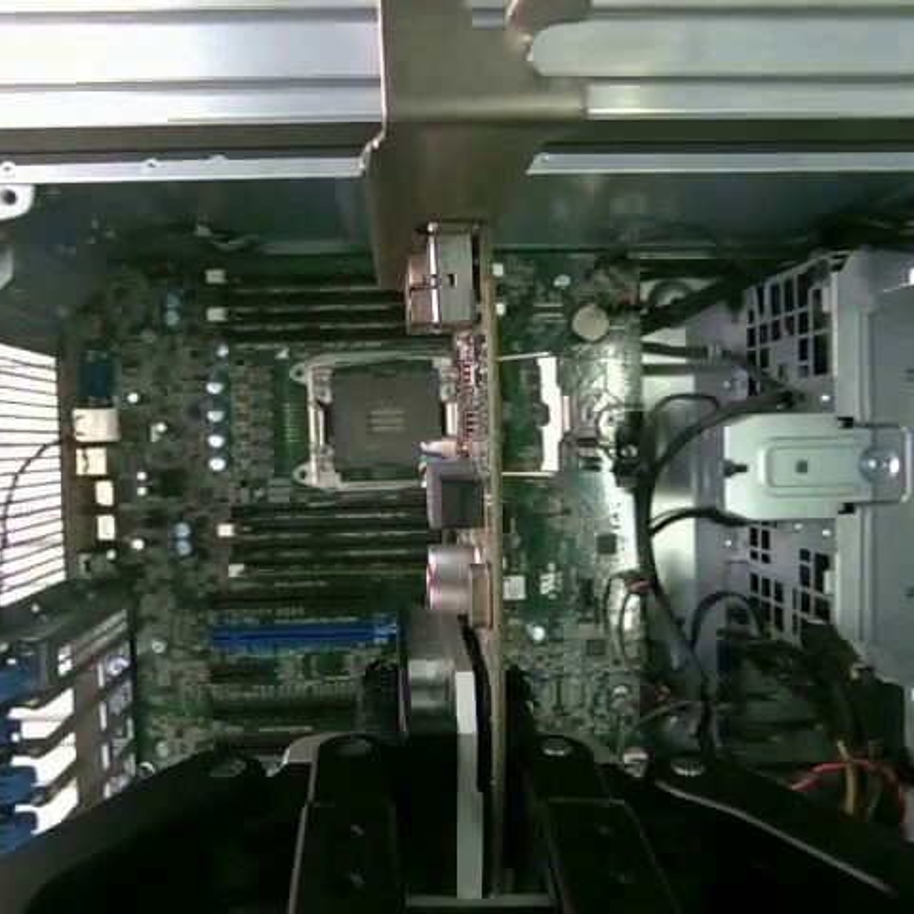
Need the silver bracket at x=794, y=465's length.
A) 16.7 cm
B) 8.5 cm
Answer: B
